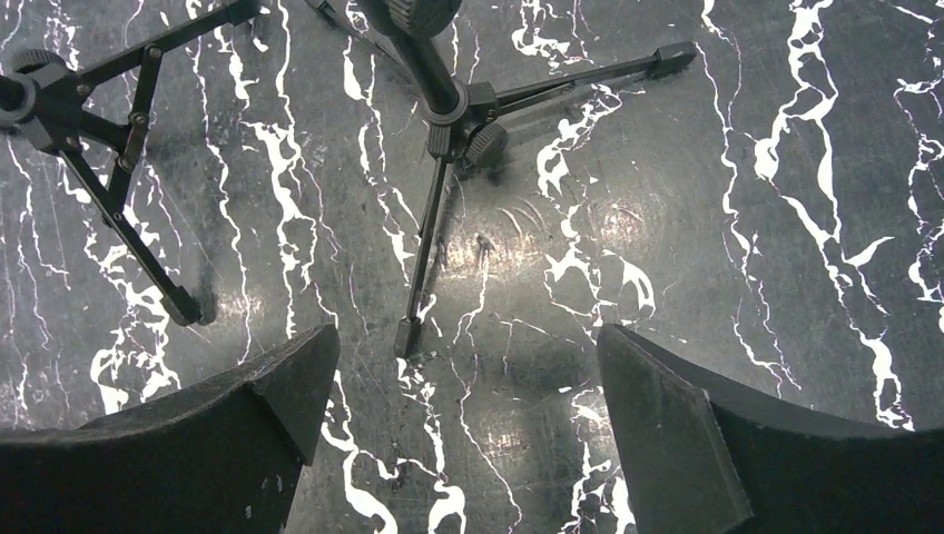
In the pointing direction, the distance still to close between the jaws and the black tripod stand at pixel <43, 91> is 5.0 inches.
Relative to the end effector, the black tripod stand at pixel <43, 91> falls on the left.
